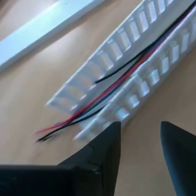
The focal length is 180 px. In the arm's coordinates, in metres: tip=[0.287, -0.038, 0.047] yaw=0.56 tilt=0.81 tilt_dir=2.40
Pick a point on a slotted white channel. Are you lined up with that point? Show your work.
Slotted white channel: at (150, 76)
Spot straight below the gripper: (152, 145)
Gap right in the picture ~ 0.005 m
Gap up in the picture ~ 0.056 m
Picture right, in the arm's axes = (cos(yaw), sin(yaw)) = (cos(0.56), sin(0.56)) = (0.847, 0.531)
Picture up, in the arm's axes = (-sin(yaw), cos(yaw)) = (-0.531, 0.847)
Move = gap right * picture right + gap up * picture up = 0.005 * (0.847, 0.531) + 0.056 * (-0.531, 0.847) = (-0.026, 0.050) m
New position = tip + move = (0.287, -0.038) + (-0.026, 0.050) = (0.261, 0.012) m
Distance to move = sqrt((-0.026)**2 + 0.050**2) = 0.056 m
Lined up (within 0.02 m)? 0.056 >= 0.02, so no
